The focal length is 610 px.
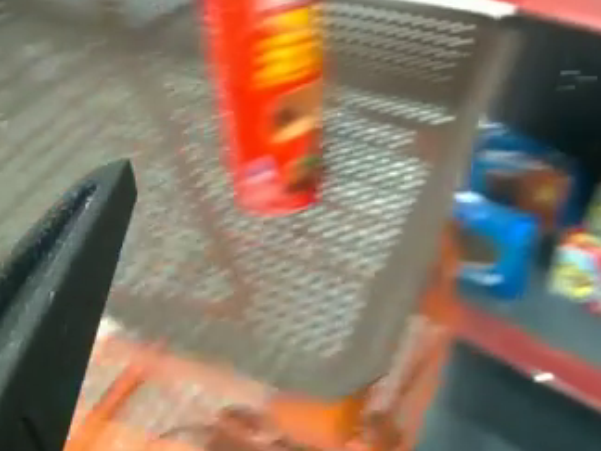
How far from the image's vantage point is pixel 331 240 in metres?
0.384

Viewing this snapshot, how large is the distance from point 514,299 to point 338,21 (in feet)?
1.156

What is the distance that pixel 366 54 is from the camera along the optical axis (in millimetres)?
466

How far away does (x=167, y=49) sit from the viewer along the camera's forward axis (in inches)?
21.06

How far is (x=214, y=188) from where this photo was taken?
1.387 feet

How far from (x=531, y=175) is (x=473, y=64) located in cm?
25.6

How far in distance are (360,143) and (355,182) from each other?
39mm

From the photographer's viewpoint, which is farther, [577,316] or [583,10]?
[577,316]

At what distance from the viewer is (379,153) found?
1.410ft

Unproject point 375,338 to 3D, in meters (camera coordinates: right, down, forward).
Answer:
(0.036, 0.053, 0.285)

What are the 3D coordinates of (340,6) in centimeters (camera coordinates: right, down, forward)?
(3.1, -16.6, 45.7)

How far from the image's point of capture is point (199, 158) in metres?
0.444

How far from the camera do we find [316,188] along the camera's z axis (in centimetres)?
40.3

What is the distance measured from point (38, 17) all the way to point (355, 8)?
31.3 cm

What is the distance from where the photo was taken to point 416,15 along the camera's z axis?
1.437 ft

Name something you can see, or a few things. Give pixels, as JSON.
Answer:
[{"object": "basket", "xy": [63, 99]}]
